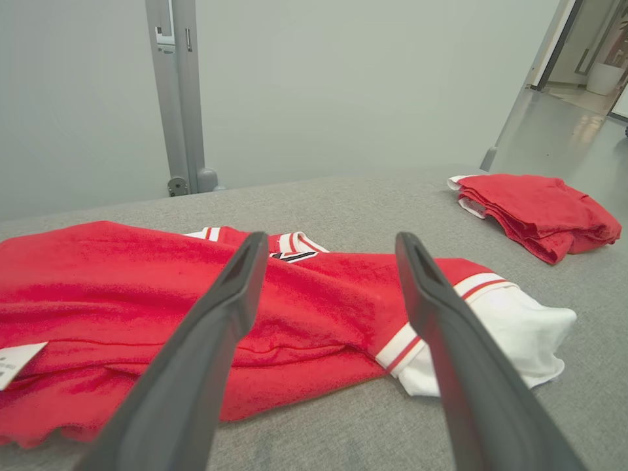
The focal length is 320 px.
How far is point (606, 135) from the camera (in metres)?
2.357

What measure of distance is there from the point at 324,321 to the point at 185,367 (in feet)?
0.480

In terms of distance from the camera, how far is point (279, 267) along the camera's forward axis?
0.219 meters

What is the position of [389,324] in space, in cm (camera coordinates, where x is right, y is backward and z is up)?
(4.9, -20.6, -5.7)

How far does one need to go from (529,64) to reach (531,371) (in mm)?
929

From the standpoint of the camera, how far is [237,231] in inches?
11.51

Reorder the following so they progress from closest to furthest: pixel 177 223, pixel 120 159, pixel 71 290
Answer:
pixel 71 290 < pixel 177 223 < pixel 120 159

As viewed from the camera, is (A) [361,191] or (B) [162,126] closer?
(A) [361,191]

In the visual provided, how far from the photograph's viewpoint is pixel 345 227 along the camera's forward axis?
33.4 cm

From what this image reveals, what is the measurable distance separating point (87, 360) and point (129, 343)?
2.2 centimetres

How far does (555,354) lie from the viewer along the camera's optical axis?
0.248 meters

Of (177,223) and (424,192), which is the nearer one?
(177,223)

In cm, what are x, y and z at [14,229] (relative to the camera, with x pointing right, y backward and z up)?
(-26.3, -27.7, 0.5)

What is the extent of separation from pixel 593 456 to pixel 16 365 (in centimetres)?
34.7

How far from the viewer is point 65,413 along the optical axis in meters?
0.161

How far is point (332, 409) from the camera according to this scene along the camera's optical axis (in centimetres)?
19.1

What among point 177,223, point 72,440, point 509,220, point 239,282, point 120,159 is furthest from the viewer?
point 120,159

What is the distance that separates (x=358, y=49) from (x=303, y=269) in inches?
21.81

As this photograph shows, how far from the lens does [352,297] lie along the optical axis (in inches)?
8.22

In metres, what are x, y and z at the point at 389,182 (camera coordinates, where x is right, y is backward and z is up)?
(0.105, -0.436, 0.072)

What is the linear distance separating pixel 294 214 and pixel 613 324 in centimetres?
32.5

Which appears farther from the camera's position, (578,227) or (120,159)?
(120,159)

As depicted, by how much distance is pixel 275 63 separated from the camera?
56.2 centimetres
